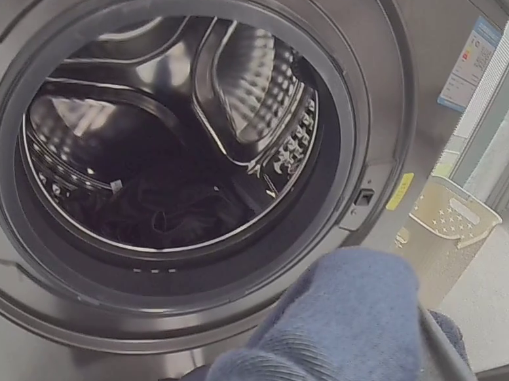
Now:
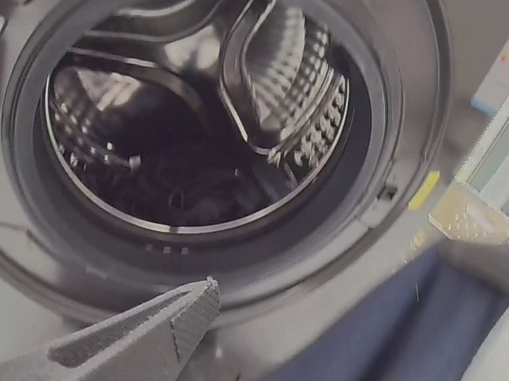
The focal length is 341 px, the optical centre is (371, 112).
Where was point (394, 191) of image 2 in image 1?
[371, 194]
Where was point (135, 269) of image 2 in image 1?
[125, 293]
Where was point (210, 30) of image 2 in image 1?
[180, 48]
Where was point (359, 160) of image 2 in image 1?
[332, 168]
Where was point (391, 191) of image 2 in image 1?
[367, 195]
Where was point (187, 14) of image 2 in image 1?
[155, 34]
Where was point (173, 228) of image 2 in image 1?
[159, 250]
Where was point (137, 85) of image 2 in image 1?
[112, 108]
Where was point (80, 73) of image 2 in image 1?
[55, 101]
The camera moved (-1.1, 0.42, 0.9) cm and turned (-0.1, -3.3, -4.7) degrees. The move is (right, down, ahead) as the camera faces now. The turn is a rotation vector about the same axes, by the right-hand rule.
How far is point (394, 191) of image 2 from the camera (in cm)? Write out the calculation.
In image 1: (371, 194)
Lens distortion: small
With the camera's turn undone = (371, 194) rotated by (0.1, 3.3, 4.7) degrees = (384, 194)
Shift in x = 384 - 394 = -10 px
Pixels from centre = 384 - 371 = 13 px
Depth = (focal length × move right - pixels from centre × move ahead) / shift = (341 × (-1.1) - 13 × 0.9) / (-10) = (-375.1 - 11.7) / (-10) = -386.8 / (-10) = 38.7 cm
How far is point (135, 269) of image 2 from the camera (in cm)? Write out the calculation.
In image 1: (125, 293)
Lens distortion: too large to triangulate
Depth ≈ 26.2 cm
